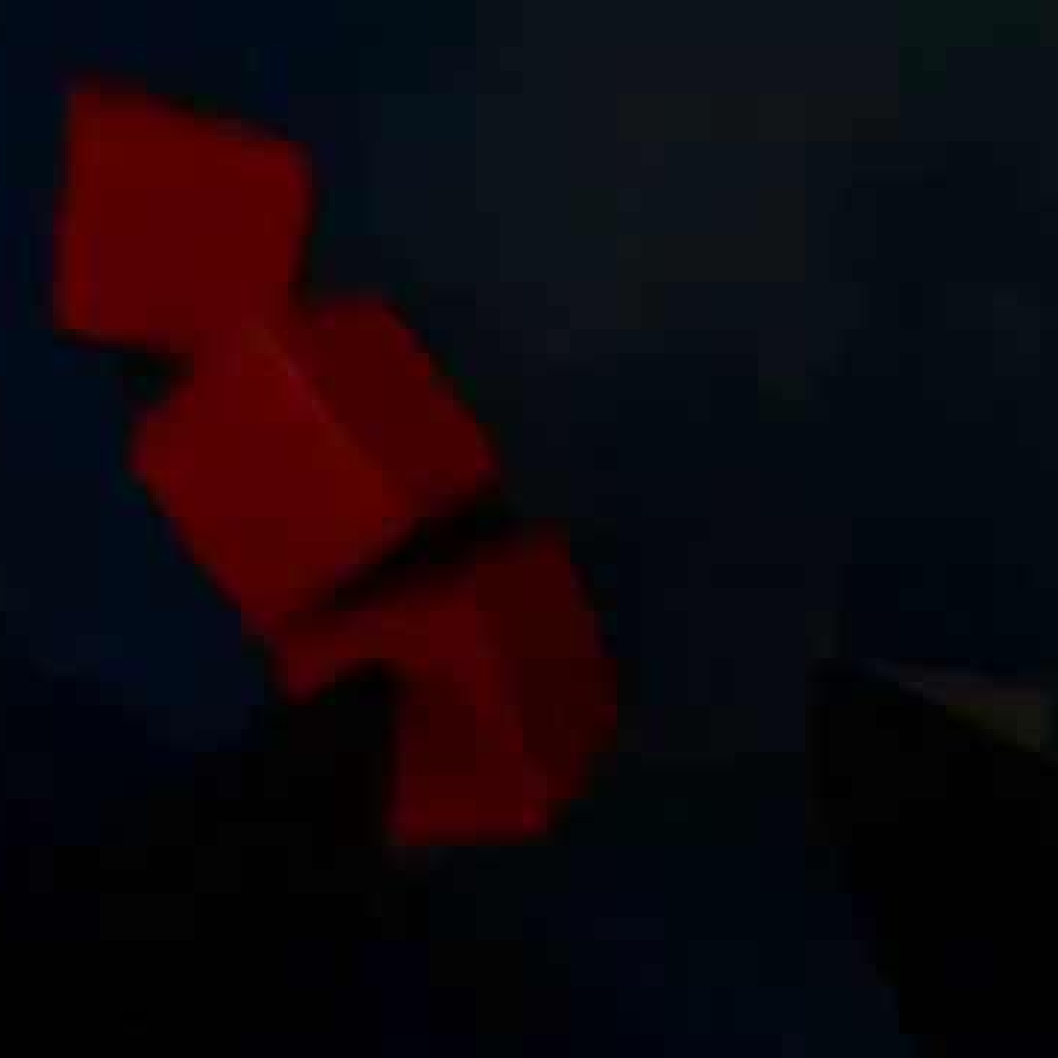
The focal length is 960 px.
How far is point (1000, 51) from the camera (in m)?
0.089
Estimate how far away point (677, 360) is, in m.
0.108
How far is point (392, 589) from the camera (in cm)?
11.0
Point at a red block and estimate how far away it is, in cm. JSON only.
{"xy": [186, 207], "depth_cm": 11.4}
